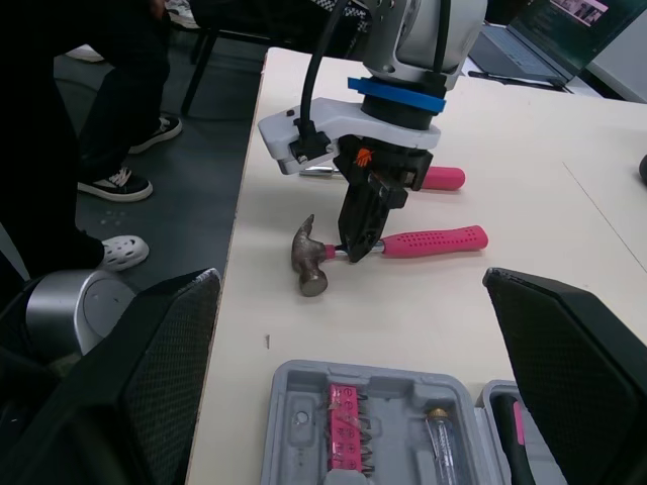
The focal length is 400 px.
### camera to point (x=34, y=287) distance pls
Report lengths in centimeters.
In this image, the depth of point (x=34, y=287) is roughly 31.7 centimeters.

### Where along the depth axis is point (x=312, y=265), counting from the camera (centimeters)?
Point (x=312, y=265) is at a depth of 30.1 centimeters.

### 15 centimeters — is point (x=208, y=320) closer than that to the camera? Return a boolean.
True

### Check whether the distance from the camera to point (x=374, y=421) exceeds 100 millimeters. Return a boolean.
True

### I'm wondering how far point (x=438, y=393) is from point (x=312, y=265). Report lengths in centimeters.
Point (x=438, y=393) lies at a distance from point (x=312, y=265) of about 12.6 centimeters.

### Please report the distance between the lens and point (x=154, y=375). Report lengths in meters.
Point (x=154, y=375) has a depth from the camera of 0.064 meters.

